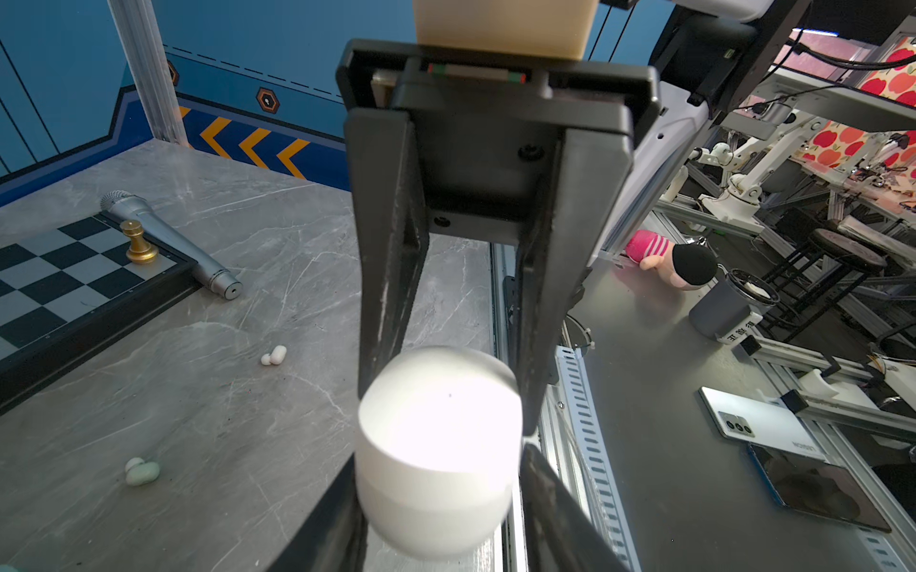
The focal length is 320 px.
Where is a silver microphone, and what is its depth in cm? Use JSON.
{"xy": [170, 241], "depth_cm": 42.0}
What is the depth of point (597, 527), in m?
0.338
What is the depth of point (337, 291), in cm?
47.9
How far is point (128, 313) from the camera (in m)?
0.357
